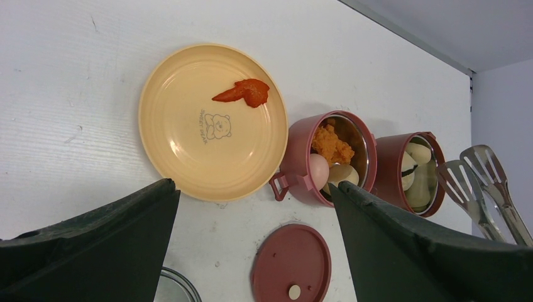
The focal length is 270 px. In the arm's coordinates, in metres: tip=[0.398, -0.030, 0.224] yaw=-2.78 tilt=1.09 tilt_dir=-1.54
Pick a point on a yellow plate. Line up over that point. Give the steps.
Yellow plate: at (215, 141)
Going straight down, the gripper lands at: (168, 183)
Error right in the picture: about 0.057 m
Error up in the picture: about 0.055 m
Picture right, in the arm's axes = (cos(yaw), sin(yaw)) = (cos(-2.78), sin(-2.78)) = (-0.935, -0.354)
Picture up, in the arm's axes = (-sin(yaw), cos(yaw)) = (0.354, -0.935)
Move = error right * picture right + error up * picture up = 0.057 * (-0.935, -0.354) + 0.055 * (0.354, -0.935) = (-0.034, -0.072) m
Target = tip + move = (0.398, -0.030) + (-0.034, -0.072) = (0.364, -0.102) m
Length of the move = sqrt((-0.034)^2 + (-0.072)^2) = 0.080 m
Lined up before moving (within 0.02 m)? 0.080 >= 0.02, so no
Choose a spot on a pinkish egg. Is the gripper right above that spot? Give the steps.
Pinkish egg: at (318, 167)
Going straight down, the gripper lands at: (168, 183)
Error right in the picture: about 0.203 m
Error up in the picture: about 0.027 m
Picture right, in the arm's axes = (cos(yaw), sin(yaw)) = (cos(-2.78), sin(-2.78)) = (-0.935, -0.354)
Picture up, in the arm's axes = (-sin(yaw), cos(yaw)) = (0.354, -0.935)
Move = error right * picture right + error up * picture up = 0.203 * (-0.935, -0.354) + 0.027 * (0.354, -0.935) = (-0.180, -0.097) m
Target = tip + move = (0.398, -0.030) + (-0.180, -0.097) = (0.218, -0.127) m
Length of the move = sqrt((-0.180)^2 + (-0.097)^2) = 0.204 m
Lined up (within 0.02 m)? 0.204 >= 0.02, so no
